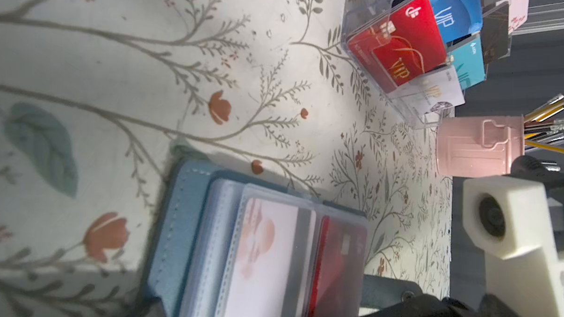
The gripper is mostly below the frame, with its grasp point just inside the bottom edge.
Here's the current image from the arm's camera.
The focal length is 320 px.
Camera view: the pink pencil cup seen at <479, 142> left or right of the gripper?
right
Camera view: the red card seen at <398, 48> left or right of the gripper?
right
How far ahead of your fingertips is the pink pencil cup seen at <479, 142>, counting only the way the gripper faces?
~13.3 in
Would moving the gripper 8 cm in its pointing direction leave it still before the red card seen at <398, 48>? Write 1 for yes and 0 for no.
1
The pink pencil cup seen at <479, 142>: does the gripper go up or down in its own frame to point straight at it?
down
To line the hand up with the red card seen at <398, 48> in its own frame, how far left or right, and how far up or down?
right 2.4 in, up 1.5 in
